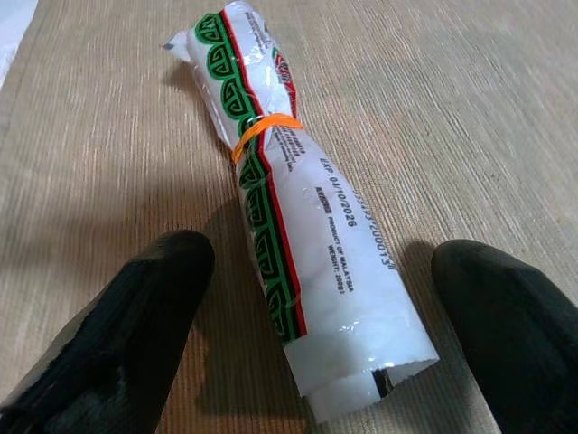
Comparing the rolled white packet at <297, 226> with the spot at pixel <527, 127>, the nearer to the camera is the rolled white packet at <297, 226>.
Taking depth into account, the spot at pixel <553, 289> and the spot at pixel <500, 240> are 2 in apart.
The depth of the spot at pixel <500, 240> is 5 in.
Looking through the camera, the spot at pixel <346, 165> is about 5 in away.
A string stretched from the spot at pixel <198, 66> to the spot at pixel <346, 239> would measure 3 in.
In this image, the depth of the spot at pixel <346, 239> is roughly 3 in.
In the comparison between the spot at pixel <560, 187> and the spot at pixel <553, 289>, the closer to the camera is the spot at pixel <553, 289>.
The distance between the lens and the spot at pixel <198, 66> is 5 in.
